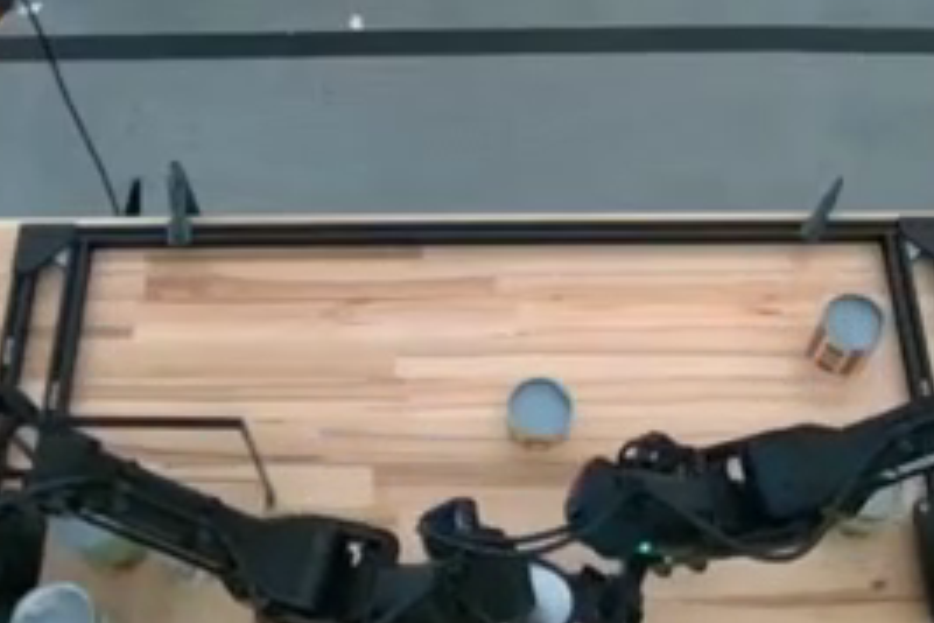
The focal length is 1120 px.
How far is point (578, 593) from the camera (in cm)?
88.4
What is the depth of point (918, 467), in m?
0.730
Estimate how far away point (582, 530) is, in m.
0.850
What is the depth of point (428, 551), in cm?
92.5
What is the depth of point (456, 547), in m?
0.917
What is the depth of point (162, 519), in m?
0.711
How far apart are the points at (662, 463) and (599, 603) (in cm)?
13.8
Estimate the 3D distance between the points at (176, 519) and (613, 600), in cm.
34.9
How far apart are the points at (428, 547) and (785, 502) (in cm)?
30.6
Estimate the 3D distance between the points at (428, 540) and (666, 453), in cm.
21.3
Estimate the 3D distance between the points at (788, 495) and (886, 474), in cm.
6.5
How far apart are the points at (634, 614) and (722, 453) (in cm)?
16.0
